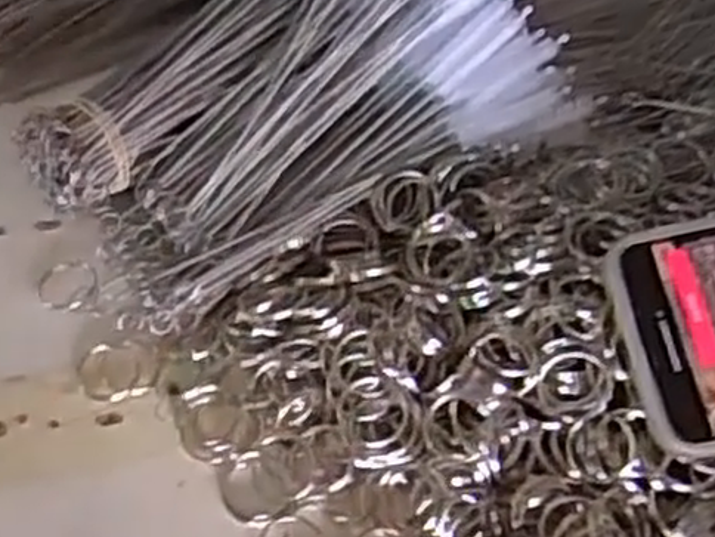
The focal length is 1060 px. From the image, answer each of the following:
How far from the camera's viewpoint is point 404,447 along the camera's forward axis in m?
0.38

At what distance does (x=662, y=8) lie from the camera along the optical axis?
55.4 centimetres

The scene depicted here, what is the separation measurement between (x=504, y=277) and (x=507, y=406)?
49 mm

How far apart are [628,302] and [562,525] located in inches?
3.19

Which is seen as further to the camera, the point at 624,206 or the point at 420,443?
the point at 624,206

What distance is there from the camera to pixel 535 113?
1.518 feet

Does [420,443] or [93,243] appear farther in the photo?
[93,243]

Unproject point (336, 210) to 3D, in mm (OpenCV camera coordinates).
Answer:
(-10, -23, 432)

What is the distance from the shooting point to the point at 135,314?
0.41 metres

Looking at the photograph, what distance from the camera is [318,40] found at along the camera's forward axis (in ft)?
1.49

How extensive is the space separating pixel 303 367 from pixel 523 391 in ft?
0.26

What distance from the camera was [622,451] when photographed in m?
0.39

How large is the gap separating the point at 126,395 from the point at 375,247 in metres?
0.12

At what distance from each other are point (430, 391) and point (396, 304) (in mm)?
39

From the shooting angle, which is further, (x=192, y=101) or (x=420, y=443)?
(x=192, y=101)

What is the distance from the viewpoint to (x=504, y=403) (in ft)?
1.28

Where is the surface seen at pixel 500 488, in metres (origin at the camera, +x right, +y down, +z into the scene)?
(0.049, 0.078, 0.384)

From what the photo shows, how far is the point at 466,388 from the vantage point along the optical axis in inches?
15.28

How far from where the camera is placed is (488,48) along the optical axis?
18.25 inches

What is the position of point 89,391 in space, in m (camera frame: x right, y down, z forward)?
(-0.102, 0.047, 0.390)

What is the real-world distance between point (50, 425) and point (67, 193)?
9.6cm
